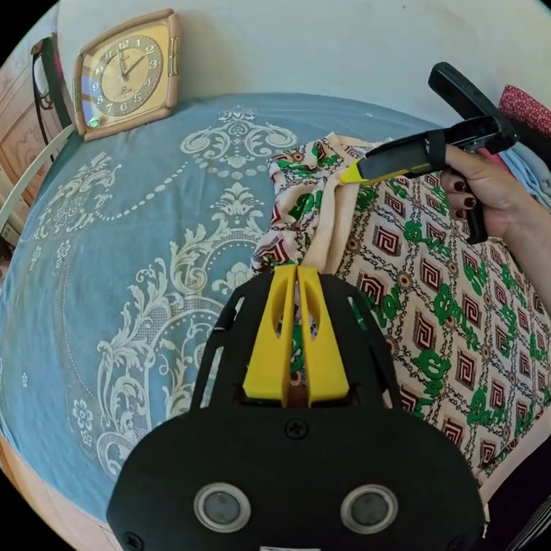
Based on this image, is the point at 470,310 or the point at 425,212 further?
the point at 425,212

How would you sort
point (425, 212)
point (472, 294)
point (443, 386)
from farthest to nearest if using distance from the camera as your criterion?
1. point (425, 212)
2. point (472, 294)
3. point (443, 386)

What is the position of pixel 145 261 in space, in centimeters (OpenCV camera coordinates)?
(-16.0, -1.7, 22.5)

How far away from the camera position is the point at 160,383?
0.540 ft

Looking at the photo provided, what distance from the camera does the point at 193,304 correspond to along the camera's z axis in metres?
0.202

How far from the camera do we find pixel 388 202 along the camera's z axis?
271 mm

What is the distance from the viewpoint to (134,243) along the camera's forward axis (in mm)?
237

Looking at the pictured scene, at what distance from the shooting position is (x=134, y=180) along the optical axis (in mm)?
294

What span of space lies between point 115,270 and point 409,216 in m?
0.417

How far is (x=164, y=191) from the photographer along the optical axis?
27.9 cm

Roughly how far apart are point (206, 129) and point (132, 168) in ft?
0.573

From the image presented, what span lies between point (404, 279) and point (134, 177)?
45.4 centimetres

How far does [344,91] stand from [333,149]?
0.401 m

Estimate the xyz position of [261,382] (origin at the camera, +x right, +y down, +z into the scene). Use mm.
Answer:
(-5, 36, 65)

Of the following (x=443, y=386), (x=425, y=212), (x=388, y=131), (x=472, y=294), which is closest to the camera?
(x=443, y=386)

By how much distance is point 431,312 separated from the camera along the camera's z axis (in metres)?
0.196

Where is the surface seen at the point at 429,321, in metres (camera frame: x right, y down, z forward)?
(0.176, 0.054, 0.191)

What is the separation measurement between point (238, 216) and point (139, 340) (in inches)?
7.24

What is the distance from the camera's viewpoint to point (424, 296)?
0.205 m

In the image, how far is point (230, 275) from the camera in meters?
0.219

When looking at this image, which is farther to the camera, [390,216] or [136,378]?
[390,216]

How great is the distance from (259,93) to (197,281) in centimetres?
61.1

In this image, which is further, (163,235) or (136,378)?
(163,235)
